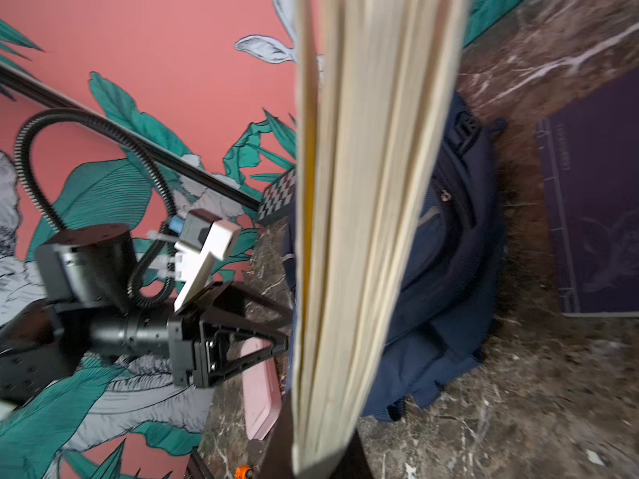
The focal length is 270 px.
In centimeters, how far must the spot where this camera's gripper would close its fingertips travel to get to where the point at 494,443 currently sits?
22.0

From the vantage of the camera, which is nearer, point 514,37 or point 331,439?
point 331,439

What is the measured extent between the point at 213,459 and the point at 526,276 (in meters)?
0.703

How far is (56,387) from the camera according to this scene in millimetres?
572

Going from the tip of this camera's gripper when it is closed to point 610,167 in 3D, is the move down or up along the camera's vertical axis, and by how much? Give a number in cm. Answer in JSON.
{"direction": "up", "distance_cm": 10.6}

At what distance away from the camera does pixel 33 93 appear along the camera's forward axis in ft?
2.162

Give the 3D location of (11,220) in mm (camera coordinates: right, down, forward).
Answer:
(-707, -41, 589)

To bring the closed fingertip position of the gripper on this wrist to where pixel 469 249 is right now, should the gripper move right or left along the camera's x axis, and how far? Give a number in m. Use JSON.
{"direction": "right", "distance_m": 0.139}

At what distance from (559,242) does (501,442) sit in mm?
162

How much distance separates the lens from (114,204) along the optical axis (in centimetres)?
71.9

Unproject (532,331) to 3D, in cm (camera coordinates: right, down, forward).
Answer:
(17.9, 7.3, 23.2)

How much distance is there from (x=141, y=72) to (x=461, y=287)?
74.8cm

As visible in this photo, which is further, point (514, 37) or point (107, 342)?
point (514, 37)

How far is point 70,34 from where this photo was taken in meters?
0.548

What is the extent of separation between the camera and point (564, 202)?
24.1 centimetres

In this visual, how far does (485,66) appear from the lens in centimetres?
37.9

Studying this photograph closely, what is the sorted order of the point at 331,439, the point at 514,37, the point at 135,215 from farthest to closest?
the point at 135,215, the point at 514,37, the point at 331,439

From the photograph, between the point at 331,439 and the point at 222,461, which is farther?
the point at 222,461

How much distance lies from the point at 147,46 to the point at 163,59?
3.1 centimetres

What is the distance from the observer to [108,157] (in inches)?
29.06

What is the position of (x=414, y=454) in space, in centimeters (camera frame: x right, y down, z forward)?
(9.4, 20.0, 26.7)

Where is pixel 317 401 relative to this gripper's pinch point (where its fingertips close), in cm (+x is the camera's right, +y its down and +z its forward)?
(0.2, -1.6, -3.0)

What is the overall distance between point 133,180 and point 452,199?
0.841m

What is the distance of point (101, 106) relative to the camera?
0.705 meters

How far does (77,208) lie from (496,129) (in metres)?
0.899

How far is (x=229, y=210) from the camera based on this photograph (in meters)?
0.925

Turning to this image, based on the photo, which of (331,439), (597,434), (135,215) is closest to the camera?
(331,439)
